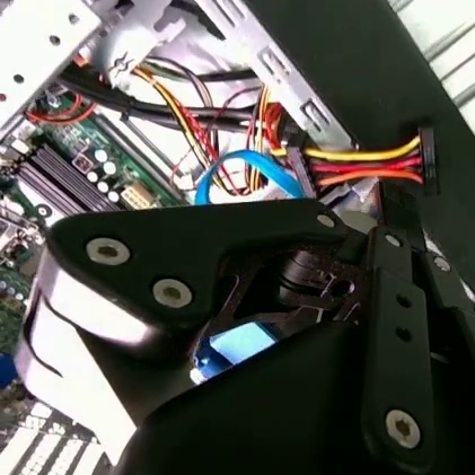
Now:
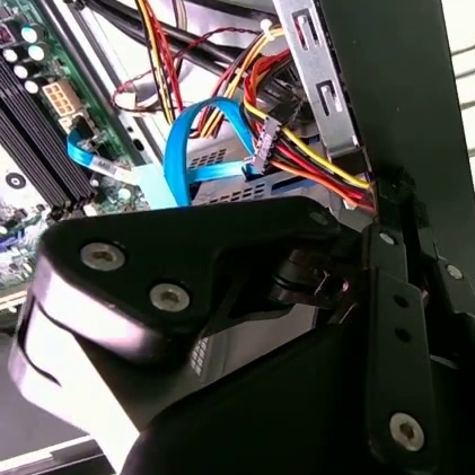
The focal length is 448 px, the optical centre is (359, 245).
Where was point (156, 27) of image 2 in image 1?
[184, 112]
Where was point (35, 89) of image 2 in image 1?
[117, 197]
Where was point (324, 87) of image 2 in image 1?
[307, 107]
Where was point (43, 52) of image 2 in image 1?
[115, 165]
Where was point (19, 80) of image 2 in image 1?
[104, 194]
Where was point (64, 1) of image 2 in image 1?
[120, 120]
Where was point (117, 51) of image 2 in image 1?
[167, 144]
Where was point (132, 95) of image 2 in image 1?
[189, 176]
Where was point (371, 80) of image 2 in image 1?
[344, 85]
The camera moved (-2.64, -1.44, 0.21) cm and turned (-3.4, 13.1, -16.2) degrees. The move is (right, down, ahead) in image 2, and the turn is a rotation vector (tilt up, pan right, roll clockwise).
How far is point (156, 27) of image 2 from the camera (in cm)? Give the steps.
Match in image 1: (184, 112)
Lens distortion: small
With the camera's turn undone = (184, 112) rotated by (3.4, -13.1, 16.2) degrees = (105, -1)
Shift in x = 105 − 156 = -51 px
Pixels from centre = 105 − 359 = -254 px
Depth = (focal length × move right − pixels from centre × move ahead) ÷ shift = (448 × (-2.64) − (-254) × 0.21) ÷ (-51) = (-1182.72 − (-53.34)) ÷ (-51) = -1129.38 ÷ (-51) = 22.1 cm
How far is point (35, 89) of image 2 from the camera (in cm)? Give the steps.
Match in image 1: (117, 197)
Lens distortion: too large to triangulate
Depth ≈ 26.4 cm
